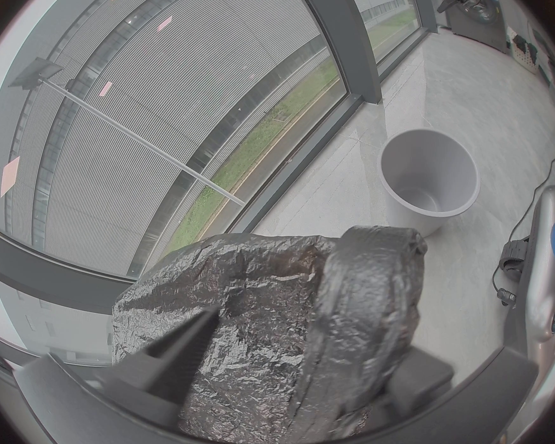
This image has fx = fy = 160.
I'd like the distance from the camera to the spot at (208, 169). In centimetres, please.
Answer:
Depth: 56.9 centimetres.
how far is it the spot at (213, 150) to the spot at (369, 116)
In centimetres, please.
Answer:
That's roughly 71.9 centimetres.
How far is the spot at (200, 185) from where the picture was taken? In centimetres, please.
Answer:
Approximately 58.4 centimetres.
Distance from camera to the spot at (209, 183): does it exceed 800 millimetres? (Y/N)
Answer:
N
